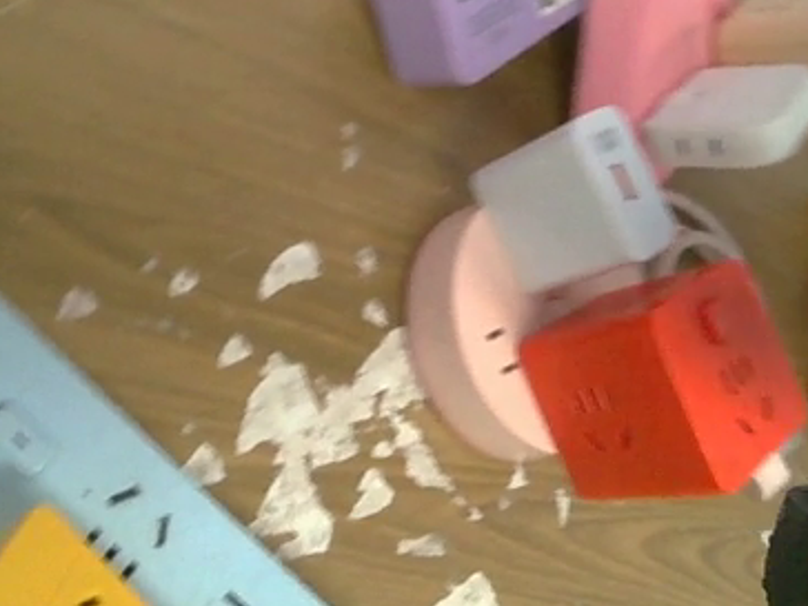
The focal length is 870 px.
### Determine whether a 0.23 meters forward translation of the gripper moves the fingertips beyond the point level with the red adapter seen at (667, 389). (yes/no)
yes

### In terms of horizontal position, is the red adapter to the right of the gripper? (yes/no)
yes

